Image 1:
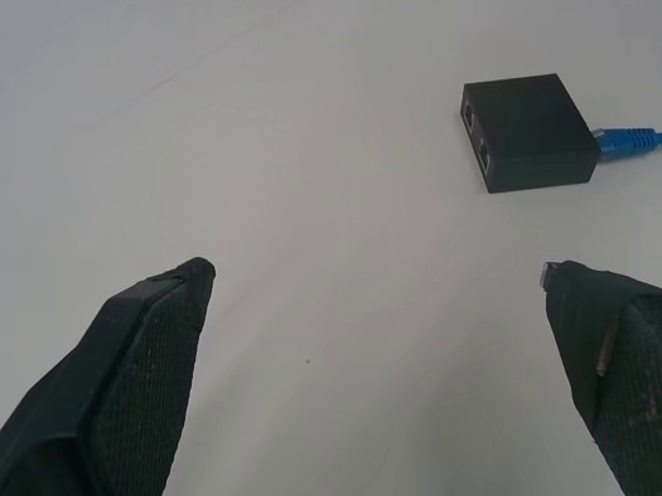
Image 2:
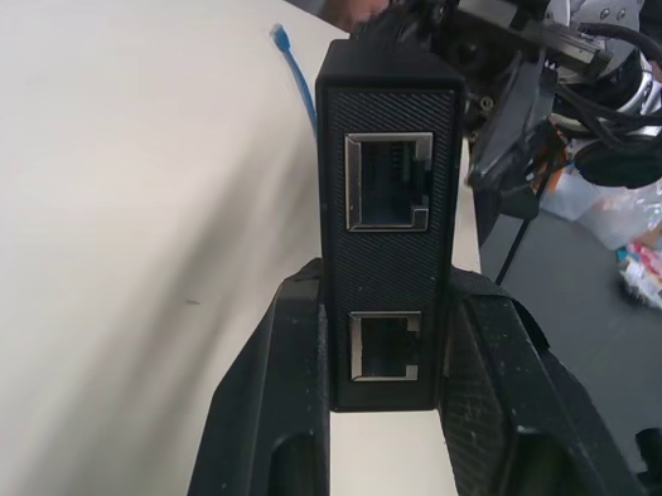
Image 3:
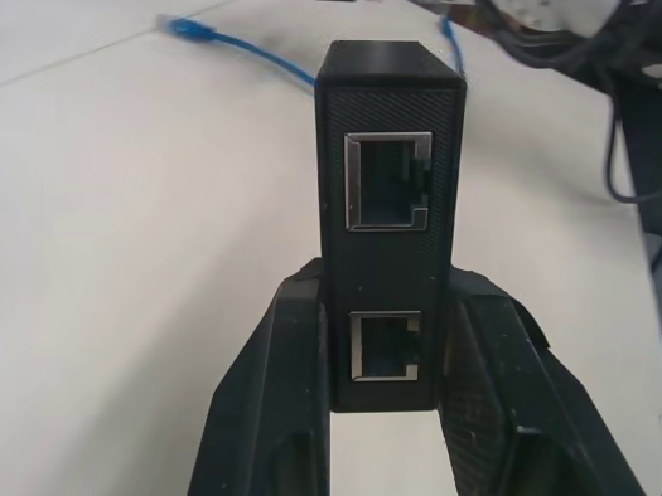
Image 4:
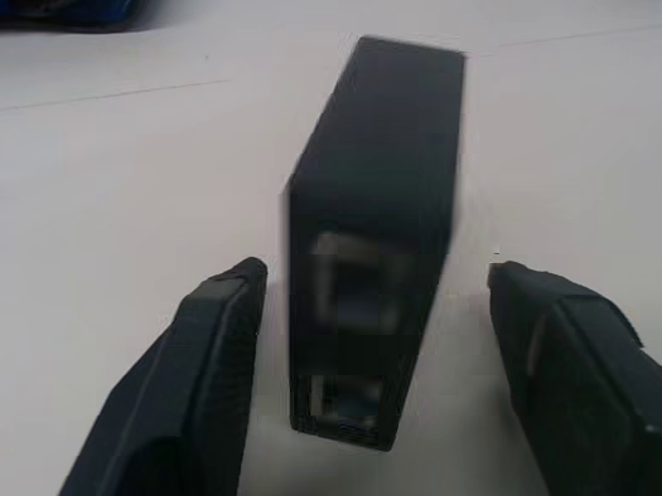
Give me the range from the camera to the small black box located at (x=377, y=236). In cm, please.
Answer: 6.3
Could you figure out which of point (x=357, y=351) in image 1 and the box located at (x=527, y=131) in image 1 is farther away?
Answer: box located at (x=527, y=131) in image 1
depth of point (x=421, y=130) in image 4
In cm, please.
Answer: 7.4
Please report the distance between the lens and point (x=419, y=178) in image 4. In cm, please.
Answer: 6.5
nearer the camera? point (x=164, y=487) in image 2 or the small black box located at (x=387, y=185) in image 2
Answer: small black box located at (x=387, y=185) in image 2
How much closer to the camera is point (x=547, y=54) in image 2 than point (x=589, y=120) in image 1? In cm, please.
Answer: 7.8
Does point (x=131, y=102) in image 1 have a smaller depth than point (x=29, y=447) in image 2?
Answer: no
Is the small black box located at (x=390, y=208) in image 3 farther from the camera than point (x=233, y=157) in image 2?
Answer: no
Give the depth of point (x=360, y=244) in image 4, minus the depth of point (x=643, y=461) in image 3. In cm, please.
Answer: -16.1
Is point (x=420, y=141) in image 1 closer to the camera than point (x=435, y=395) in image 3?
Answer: no
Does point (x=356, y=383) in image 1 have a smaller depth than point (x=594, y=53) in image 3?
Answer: yes
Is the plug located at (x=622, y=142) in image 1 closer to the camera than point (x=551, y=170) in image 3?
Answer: yes
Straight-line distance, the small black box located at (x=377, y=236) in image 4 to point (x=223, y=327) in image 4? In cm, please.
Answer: 2.8
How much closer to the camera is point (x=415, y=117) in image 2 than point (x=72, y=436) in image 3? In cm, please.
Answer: 8.7
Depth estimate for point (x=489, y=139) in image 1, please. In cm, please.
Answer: 21.0
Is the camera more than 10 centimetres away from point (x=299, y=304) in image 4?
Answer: no
